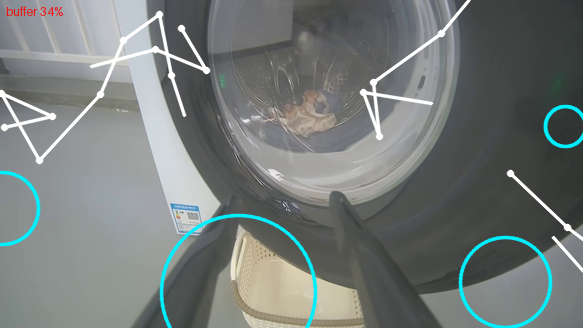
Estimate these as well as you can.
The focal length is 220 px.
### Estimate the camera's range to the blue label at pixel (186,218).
The blue label at pixel (186,218) sits about 56.1 centimeters away.

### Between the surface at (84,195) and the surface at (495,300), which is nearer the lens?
Going with the surface at (495,300).

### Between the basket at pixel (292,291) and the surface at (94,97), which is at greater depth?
It would be the surface at (94,97).

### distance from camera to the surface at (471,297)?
Depth: 57.2 centimeters.

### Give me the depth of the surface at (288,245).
Approximately 34.1 centimeters.

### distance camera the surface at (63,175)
The depth is 74.5 centimeters.

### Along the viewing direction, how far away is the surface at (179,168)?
It's about 46.7 centimeters away.

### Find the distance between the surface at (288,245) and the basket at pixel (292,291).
Just about 26.2 centimeters.

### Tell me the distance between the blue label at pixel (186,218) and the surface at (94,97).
It's about 107.8 centimeters.

